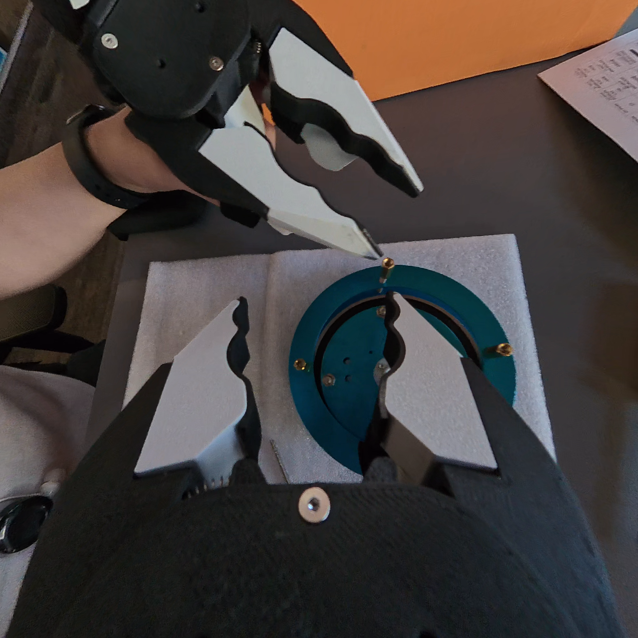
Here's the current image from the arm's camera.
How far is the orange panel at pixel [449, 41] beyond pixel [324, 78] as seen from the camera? Roughly 6.1 cm farther from the camera.
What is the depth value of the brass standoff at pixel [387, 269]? Around 14.9 cm.
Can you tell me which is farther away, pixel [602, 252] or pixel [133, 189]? Pixel [133, 189] is the more distant one.
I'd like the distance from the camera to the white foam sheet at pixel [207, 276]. 21.8 cm from the camera.
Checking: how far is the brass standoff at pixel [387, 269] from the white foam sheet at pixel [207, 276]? approx 14.7 cm
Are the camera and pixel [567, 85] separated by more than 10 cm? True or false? true
